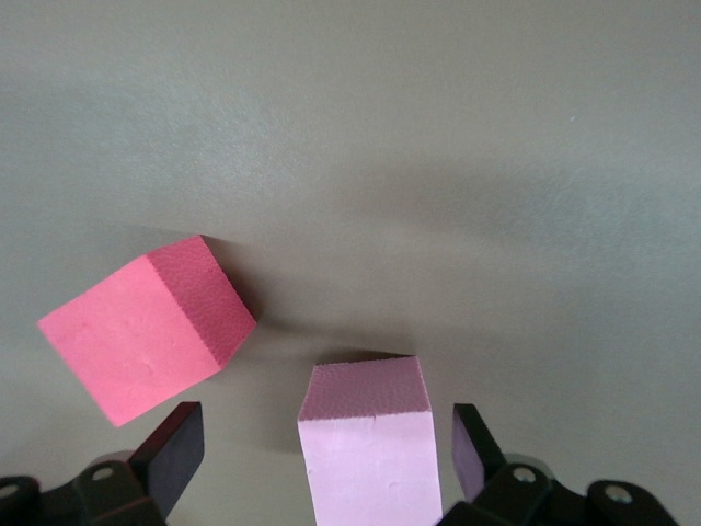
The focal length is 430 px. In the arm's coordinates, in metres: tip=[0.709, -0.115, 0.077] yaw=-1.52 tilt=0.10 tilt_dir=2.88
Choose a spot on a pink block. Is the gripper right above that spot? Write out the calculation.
Pink block: pixel (367, 438)
Spot straight below the gripper: (340, 349)
Offset right in the image ~ 0.015 m
Offset up in the image ~ -0.020 m
Image right, in the arm's axes = (cos(yaw), sin(yaw)) = (cos(-1.52), sin(-1.52)) = (0.051, -0.999)
Image up, in the arm's axes = (-sin(yaw), cos(yaw)) = (0.999, 0.051)
Move = offset right * image right + offset up * image up = 0.015 * (0.051, -0.999) + (-0.020) * (0.999, 0.051) = (-0.019, -0.016) m
Goal = tip + move = (0.709, -0.115) + (-0.019, -0.016) = (0.690, -0.131) m
Length of the move = sqrt((-0.019)**2 + (-0.016)**2) = 0.025 m
Lined up (within 0.02 m)? 0.025 >= 0.02, so no
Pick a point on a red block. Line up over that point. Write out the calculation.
Red block: pixel (149, 329)
Spot straight below the gripper: (340, 349)
Offset right in the image ~ -0.078 m
Offset up in the image ~ 0.033 m
Image right, in the arm's axes = (cos(yaw), sin(yaw)) = (cos(-1.52), sin(-1.52)) = (0.051, -0.999)
Image up, in the arm's axes = (-sin(yaw), cos(yaw)) = (0.999, 0.051)
Move = offset right * image right + offset up * image up = -0.078 * (0.051, -0.999) + 0.033 * (0.999, 0.051) = (0.029, 0.080) m
Goal = tip + move = (0.709, -0.115) + (0.029, 0.080) = (0.738, -0.035) m
Length of the move = sqrt(0.029**2 + 0.080**2) = 0.085 m
Already lined up (within 0.02 m)? 0.085 >= 0.02, so no
